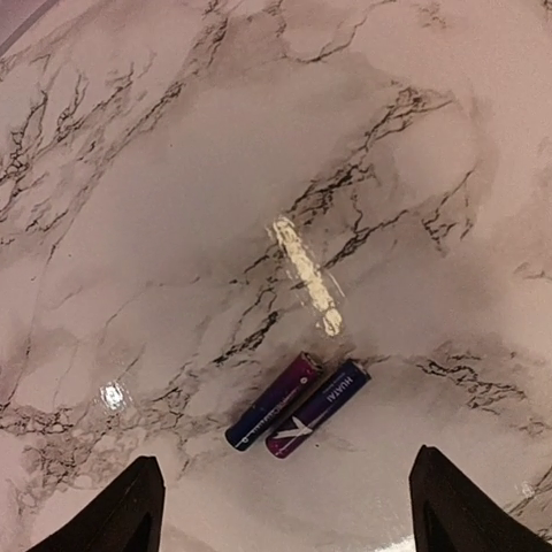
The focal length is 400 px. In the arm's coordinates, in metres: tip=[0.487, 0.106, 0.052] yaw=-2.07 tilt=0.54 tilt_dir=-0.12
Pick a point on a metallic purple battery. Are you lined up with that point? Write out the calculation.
Metallic purple battery: at (350, 378)
Spot straight below the gripper: (306, 429)
Offset right in the picture ≈ 0.014 m
Offset up in the picture ≈ 0.018 m
Picture right, in the arm's axes = (cos(yaw), sin(yaw)) = (cos(-2.07), sin(-2.07)) = (-0.479, -0.878)
Picture up, in the arm's axes = (-sin(yaw), cos(yaw)) = (0.878, -0.479)
Move = offset right × picture right + offset up × picture up = 0.014 × (-0.479, -0.878) + 0.018 × (0.878, -0.479) = (0.009, -0.021) m
Goal = tip + move = (0.487, 0.106) + (0.009, -0.021) = (0.496, 0.085) m
Distance to move = √(0.009² + (-0.021)²) = 0.023 m
Lined up (within 0.02 m)? 0.023 ≥ 0.02, so no
